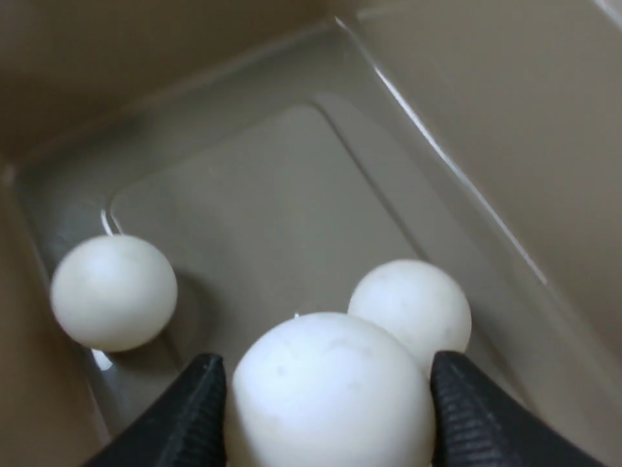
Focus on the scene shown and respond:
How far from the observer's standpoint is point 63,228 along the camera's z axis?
0.231 meters

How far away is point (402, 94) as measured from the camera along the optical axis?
252 mm

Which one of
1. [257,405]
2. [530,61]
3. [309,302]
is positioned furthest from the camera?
[309,302]

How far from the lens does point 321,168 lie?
0.784 ft

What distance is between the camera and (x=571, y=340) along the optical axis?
0.685 feet

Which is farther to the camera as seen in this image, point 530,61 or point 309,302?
point 309,302

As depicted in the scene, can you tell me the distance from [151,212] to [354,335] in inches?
5.84

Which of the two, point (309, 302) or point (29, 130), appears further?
point (29, 130)

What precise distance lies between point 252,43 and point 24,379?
165 mm

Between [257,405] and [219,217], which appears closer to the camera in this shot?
[257,405]

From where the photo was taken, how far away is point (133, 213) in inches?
9.17

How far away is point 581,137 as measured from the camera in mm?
186

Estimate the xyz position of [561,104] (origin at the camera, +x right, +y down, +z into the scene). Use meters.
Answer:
(0.079, -0.041, 0.188)

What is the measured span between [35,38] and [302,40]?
0.359ft

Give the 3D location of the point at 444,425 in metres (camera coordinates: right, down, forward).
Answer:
(0.024, 0.034, 0.104)

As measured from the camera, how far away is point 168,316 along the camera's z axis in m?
0.201

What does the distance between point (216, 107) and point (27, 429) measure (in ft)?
0.481

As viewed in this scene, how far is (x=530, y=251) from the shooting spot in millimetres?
222

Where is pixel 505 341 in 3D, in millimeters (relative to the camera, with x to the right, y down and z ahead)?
(69, 38, 209)

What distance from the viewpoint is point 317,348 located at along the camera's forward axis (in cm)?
10.2

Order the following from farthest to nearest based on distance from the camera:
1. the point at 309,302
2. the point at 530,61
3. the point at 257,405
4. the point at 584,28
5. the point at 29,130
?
the point at 29,130
the point at 309,302
the point at 530,61
the point at 584,28
the point at 257,405

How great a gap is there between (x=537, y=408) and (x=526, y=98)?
105 millimetres

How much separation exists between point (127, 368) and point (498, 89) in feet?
0.539
